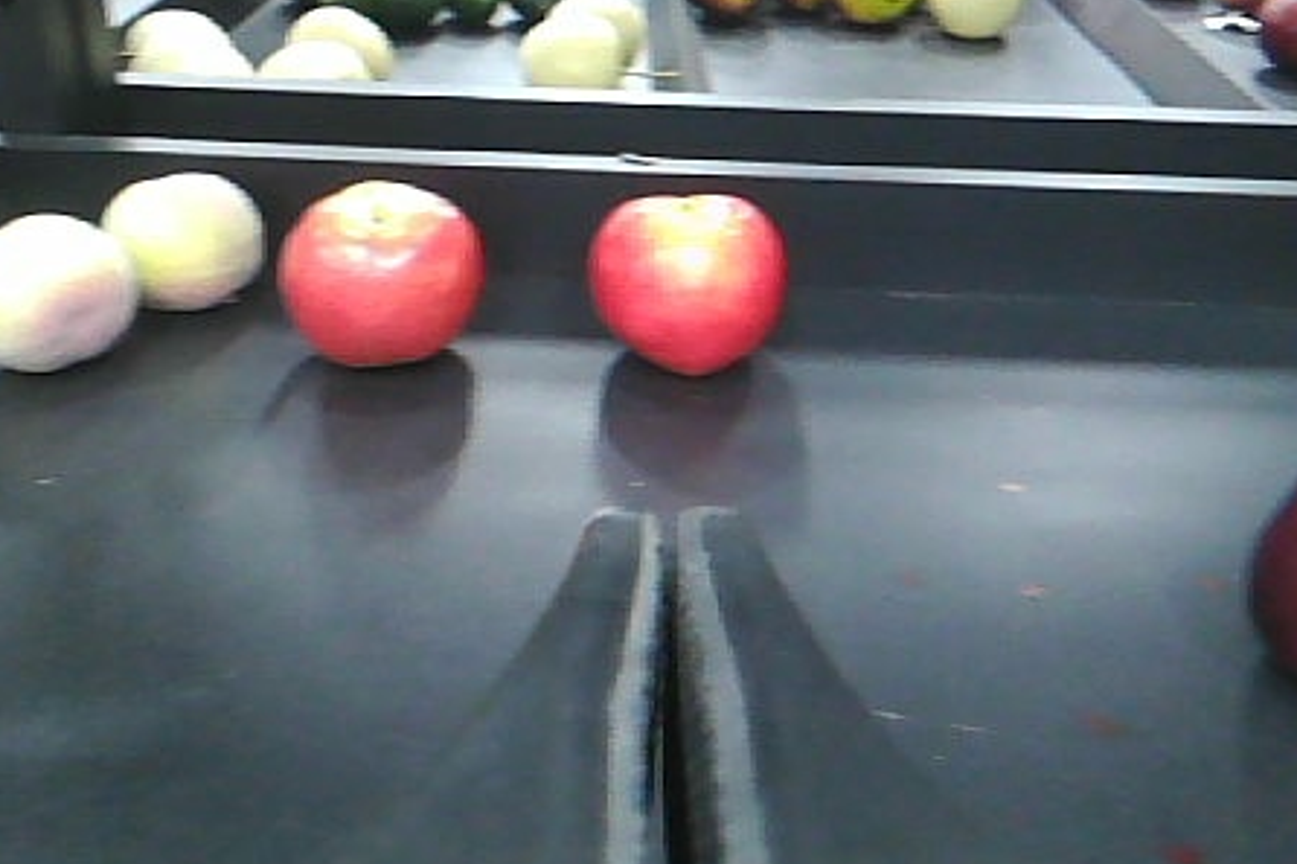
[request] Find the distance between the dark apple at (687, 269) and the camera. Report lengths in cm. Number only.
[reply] 70.3
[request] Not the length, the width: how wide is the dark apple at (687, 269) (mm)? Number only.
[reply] 99
